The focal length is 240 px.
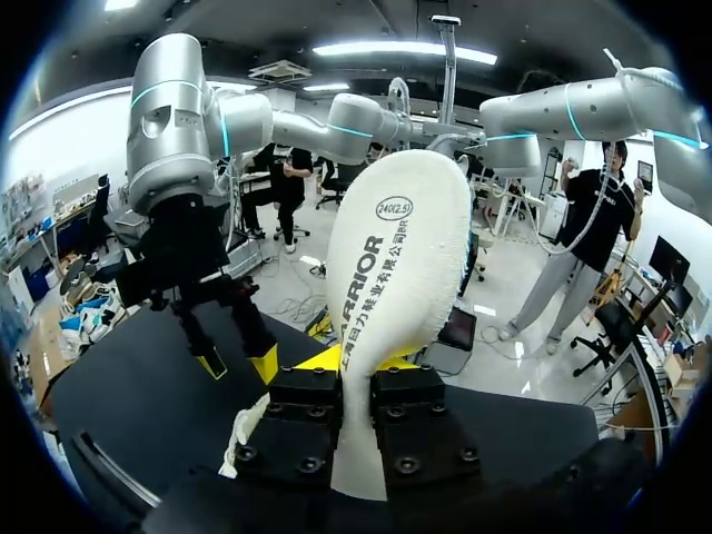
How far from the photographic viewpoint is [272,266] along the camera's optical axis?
6.967 ft

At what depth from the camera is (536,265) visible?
2611 millimetres

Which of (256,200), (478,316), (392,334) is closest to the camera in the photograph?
(392,334)

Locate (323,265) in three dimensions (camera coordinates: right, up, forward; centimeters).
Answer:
(-33.2, -3.1, 220.9)

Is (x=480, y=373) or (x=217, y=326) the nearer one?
(x=217, y=326)

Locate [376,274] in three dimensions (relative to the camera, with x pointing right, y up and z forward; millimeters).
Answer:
(7, -5, 95)

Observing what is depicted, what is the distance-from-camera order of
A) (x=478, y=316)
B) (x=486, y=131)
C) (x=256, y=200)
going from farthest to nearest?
(x=256, y=200)
(x=478, y=316)
(x=486, y=131)

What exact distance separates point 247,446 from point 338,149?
0.578 m

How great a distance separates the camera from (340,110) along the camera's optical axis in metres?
0.472

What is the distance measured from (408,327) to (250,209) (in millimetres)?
2515

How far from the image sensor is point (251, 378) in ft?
1.168

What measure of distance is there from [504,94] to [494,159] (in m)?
4.827

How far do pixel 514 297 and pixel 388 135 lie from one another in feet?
6.832

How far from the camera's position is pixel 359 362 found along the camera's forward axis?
0.088 metres

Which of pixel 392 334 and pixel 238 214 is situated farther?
pixel 238 214

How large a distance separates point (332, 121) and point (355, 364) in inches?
21.88

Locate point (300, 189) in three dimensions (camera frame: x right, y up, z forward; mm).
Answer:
(-550, 693, 2134)

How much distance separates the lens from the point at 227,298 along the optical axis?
0.569ft

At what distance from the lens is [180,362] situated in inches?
13.50

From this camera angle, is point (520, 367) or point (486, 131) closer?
point (486, 131)

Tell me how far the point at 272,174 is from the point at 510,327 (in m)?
2.494

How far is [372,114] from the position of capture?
1.616 feet

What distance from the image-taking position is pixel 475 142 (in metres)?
0.672
